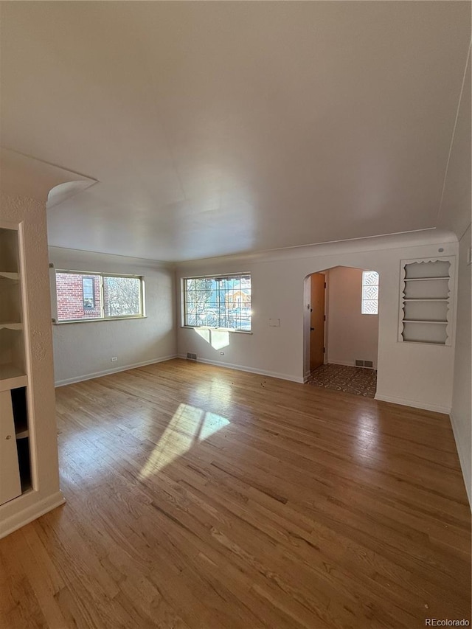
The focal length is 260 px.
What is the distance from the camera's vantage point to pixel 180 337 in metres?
6.82

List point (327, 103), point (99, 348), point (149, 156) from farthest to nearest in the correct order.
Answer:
point (99, 348), point (149, 156), point (327, 103)

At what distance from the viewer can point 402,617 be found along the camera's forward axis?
124 cm

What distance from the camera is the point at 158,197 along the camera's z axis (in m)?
2.21

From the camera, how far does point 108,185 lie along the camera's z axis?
1994 mm

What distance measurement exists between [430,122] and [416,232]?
8.33ft

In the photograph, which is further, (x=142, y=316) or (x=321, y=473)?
(x=142, y=316)

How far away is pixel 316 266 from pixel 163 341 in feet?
13.6

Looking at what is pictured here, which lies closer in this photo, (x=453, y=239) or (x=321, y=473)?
(x=321, y=473)

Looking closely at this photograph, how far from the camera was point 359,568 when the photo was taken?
57.7 inches

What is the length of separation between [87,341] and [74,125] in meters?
4.53

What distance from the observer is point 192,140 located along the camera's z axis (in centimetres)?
141

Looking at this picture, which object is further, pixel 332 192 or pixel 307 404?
pixel 307 404

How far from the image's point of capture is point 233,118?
124 cm

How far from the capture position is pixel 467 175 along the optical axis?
5.46 feet

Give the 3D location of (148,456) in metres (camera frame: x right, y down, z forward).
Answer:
(-0.86, 1.40, 2.52)

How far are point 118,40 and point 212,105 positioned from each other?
41cm

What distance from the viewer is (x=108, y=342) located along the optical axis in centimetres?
538

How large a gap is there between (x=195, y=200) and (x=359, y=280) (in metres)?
4.63

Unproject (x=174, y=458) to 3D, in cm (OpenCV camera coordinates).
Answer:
(-60, 139, 249)

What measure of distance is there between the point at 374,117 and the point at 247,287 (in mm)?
4332

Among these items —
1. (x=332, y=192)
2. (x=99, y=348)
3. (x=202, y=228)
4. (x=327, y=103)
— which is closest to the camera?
(x=327, y=103)

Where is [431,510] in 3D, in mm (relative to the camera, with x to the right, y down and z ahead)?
(1423, 1426, 1871)
